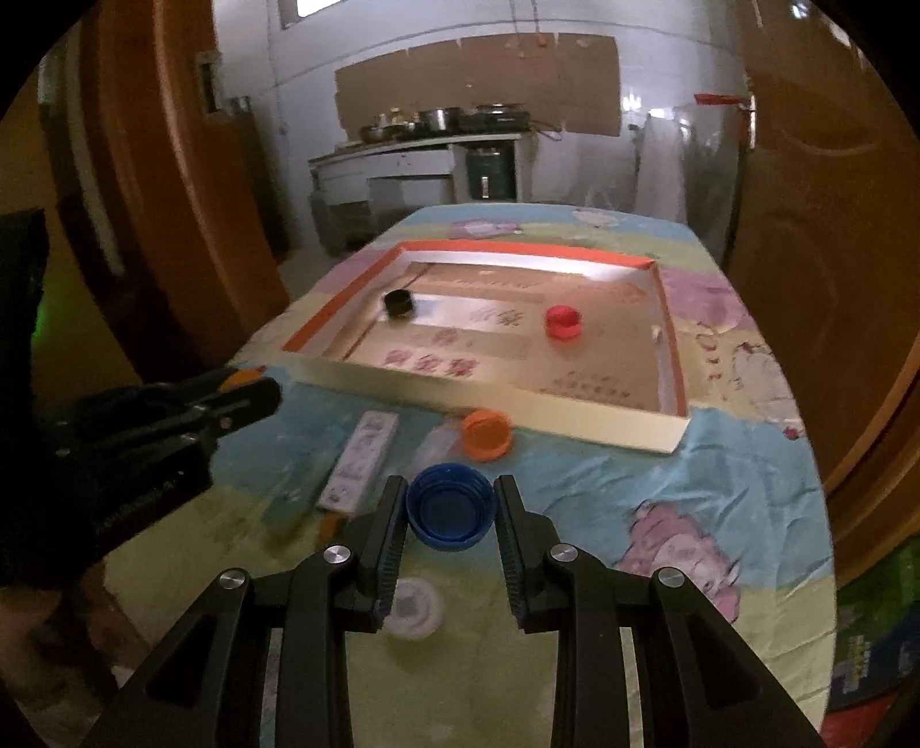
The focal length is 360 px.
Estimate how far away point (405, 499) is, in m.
0.109
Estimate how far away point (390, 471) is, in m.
0.209
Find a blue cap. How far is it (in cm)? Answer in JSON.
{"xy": [452, 511], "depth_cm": 11.7}
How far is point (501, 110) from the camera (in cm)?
126.8
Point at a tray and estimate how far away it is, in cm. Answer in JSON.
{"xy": [604, 429], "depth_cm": 19.5}
